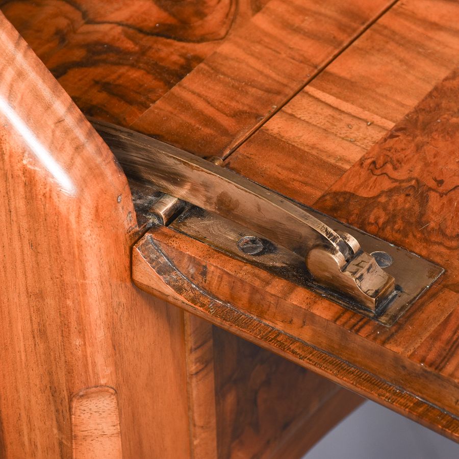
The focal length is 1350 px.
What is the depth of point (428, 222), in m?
0.460
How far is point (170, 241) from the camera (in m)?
0.461
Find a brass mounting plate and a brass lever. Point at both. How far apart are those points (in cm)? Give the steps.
Brass mounting plate: at (296, 268), depth: about 45.0 cm
Brass lever: at (254, 212), depth: about 45.2 cm
Difference in the image plane: about 2.3 cm
Depth difference = 45.2 - 45.0 = 0.2 cm
Total distance = sqrt(difference in the image plane^2 + depth difference^2) = sqrt(2.3^2 + 0.2^2) = 2.3 cm
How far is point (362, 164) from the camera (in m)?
0.482
